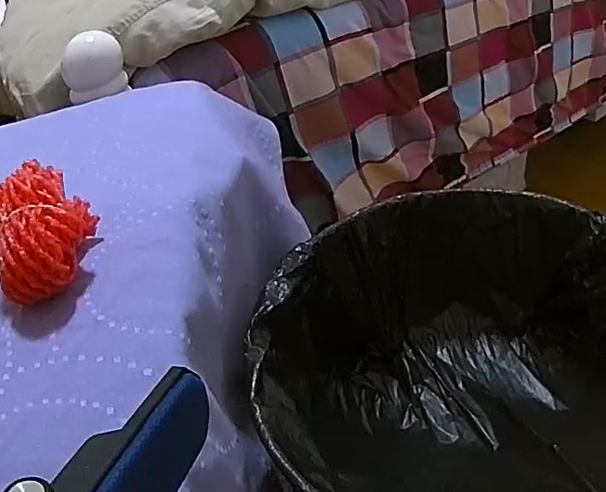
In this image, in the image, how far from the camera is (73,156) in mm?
384

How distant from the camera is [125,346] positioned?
9.44 inches

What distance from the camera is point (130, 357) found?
235 millimetres

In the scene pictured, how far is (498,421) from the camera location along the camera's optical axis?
0.362 m

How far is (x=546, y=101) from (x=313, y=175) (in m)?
0.515

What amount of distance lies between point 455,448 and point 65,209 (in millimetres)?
290

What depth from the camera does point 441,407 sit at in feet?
1.320

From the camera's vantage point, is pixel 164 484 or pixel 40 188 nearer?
pixel 164 484

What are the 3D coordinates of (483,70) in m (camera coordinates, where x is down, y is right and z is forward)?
(-0.270, 0.269, 0.812)

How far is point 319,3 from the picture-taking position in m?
0.606

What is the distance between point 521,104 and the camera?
2.946 feet

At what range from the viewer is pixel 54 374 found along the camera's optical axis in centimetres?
23.5

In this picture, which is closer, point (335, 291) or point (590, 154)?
point (335, 291)

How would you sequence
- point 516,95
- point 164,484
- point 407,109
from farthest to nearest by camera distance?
point 516,95
point 407,109
point 164,484

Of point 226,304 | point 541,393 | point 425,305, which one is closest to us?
point 226,304

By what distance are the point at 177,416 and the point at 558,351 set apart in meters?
0.374

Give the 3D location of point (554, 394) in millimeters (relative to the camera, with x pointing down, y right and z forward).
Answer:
(114, 181, 385)

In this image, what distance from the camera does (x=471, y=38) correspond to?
0.769 meters

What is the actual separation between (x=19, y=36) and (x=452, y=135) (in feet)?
2.064

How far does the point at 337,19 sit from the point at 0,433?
0.566 m

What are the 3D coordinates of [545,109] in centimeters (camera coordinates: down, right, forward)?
(-25.0, 43.2, 94.8)

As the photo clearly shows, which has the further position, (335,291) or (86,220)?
(335,291)

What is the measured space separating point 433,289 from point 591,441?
0.558 ft
